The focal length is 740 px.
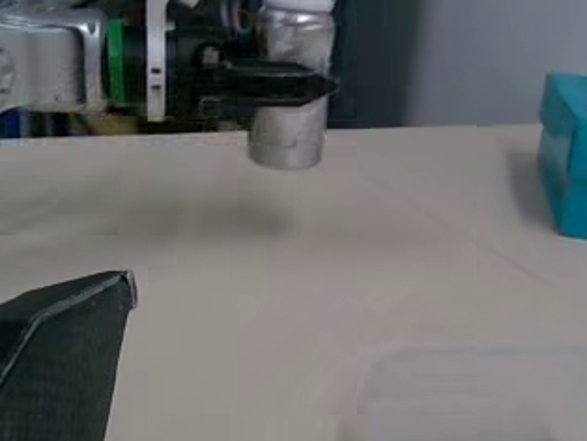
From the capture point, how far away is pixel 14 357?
6.9 centimetres

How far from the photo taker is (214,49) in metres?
0.442

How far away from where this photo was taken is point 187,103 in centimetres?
44.7

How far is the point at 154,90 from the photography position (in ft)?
1.428

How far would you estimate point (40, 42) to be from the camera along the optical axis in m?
0.417

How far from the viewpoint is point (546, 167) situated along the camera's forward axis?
66.6 cm

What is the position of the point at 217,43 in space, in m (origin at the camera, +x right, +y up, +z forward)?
(-0.043, 0.102, 0.443)

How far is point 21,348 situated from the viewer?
2.75 inches

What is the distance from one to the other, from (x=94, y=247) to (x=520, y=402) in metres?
0.299

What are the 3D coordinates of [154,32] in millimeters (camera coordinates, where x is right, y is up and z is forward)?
(-77, 105, 430)

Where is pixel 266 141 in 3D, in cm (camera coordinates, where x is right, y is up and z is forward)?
(-1.6, 4.9, 47.1)

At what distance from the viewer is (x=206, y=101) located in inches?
17.65

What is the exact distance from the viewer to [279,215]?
0.574 m
